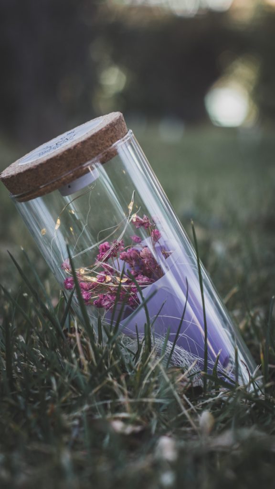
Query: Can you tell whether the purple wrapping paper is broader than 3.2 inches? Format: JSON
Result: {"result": false}
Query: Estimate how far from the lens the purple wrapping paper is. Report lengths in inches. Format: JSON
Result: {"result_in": 17.3}
